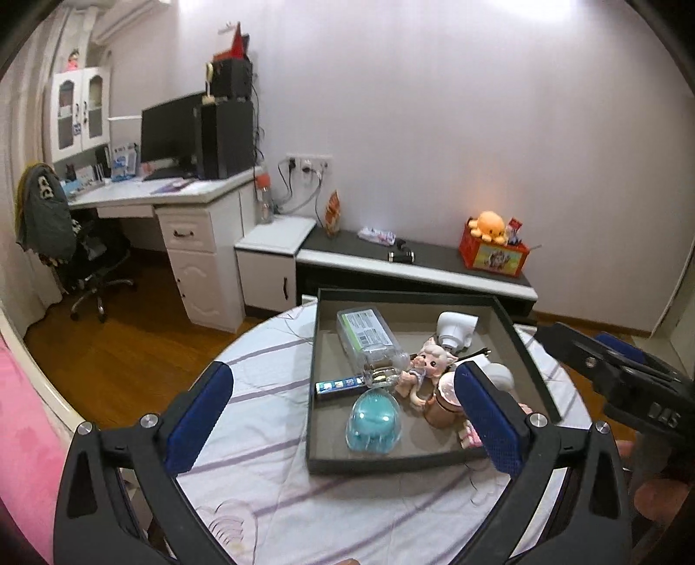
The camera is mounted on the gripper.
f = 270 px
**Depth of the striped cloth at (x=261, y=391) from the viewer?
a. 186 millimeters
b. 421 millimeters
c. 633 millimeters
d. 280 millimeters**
d

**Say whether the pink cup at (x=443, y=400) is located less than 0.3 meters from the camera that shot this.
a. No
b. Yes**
b

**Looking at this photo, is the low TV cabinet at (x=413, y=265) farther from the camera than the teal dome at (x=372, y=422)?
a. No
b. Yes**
b

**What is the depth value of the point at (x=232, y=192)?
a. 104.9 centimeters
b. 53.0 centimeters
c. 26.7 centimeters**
a

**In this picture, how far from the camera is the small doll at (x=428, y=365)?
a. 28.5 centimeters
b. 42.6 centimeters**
a

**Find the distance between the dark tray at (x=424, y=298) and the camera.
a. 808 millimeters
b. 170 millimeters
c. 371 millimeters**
c

